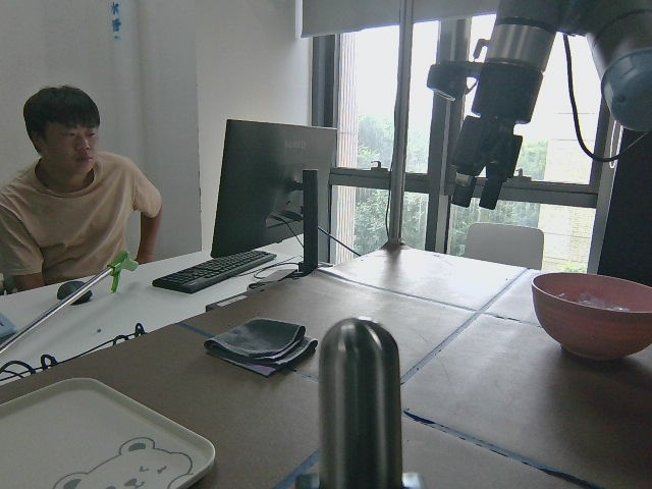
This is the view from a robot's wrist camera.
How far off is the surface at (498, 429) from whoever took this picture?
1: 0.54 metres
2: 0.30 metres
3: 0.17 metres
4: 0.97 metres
1

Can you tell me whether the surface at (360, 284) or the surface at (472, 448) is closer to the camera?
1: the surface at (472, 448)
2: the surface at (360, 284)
1

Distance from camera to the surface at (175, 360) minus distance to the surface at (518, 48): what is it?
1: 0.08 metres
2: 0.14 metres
2

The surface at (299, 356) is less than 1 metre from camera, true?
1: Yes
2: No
1

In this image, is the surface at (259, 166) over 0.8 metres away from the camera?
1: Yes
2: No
1

